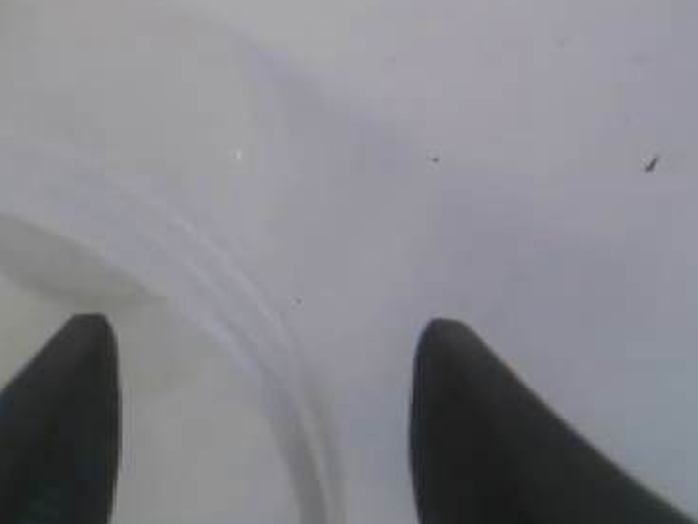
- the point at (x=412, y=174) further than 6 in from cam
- Yes
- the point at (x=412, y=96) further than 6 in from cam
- Yes
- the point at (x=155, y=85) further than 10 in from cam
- No
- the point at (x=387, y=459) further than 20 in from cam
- No
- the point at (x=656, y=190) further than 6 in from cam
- Yes
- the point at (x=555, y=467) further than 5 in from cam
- No
